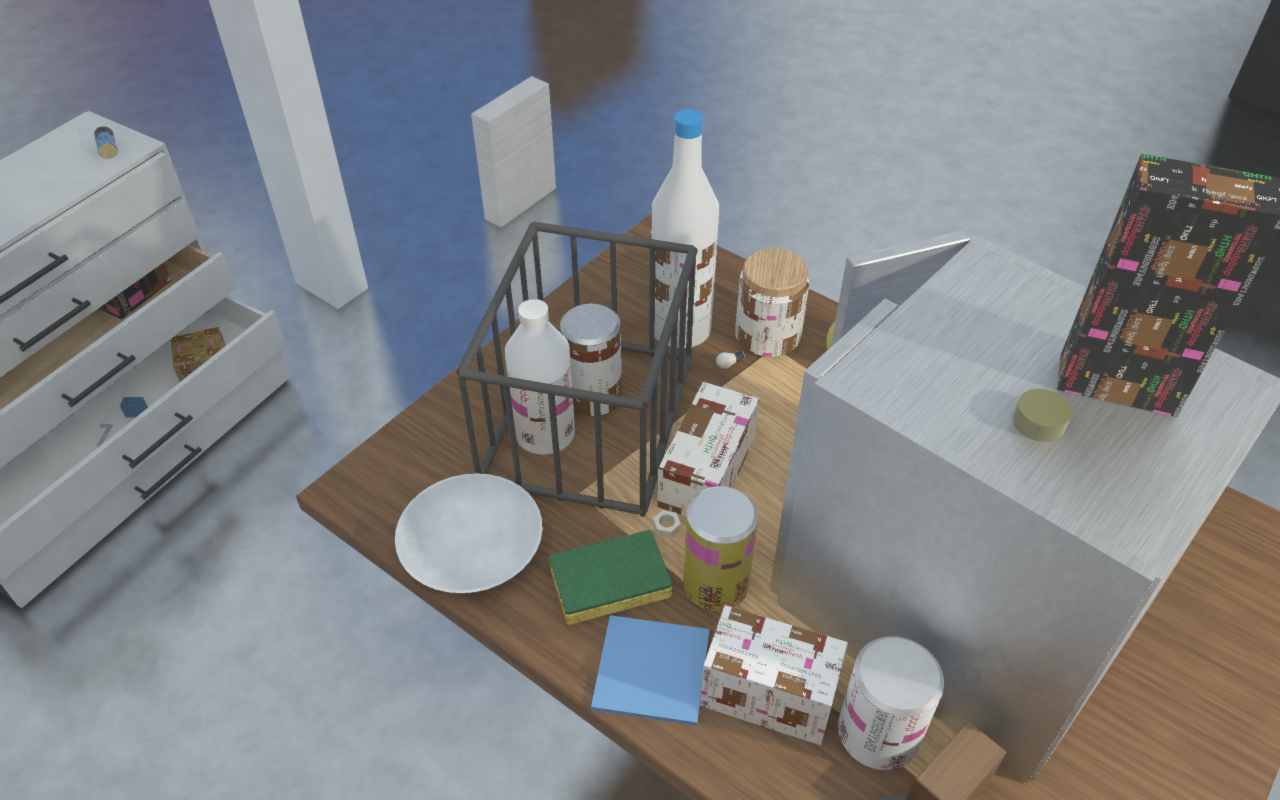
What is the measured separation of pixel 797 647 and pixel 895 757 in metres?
0.124

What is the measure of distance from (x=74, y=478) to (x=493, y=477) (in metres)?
1.144

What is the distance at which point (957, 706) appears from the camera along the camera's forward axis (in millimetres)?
951

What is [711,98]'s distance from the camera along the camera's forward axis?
3.135 m

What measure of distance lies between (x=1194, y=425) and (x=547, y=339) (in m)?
0.595

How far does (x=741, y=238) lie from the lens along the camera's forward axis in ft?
8.826

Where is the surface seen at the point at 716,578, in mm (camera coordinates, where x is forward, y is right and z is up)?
(1017, 72, -169)

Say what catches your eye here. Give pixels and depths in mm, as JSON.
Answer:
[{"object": "box", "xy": [772, 674], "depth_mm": 932}, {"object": "tile", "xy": [651, 670], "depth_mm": 1014}]

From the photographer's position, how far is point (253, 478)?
85.19 inches

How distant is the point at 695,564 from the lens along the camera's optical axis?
1018 mm

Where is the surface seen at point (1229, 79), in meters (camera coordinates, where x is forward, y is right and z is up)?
(3.207, 1.761, 0.957)

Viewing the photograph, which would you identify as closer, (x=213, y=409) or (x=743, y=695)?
(x=743, y=695)

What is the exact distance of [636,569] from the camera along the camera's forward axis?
1067 mm

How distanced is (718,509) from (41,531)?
4.739 ft

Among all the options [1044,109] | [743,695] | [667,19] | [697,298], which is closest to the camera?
[743,695]

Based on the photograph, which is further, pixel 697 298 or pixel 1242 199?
pixel 697 298

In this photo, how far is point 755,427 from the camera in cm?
119.8

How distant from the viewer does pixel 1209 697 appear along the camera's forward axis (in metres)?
1.003
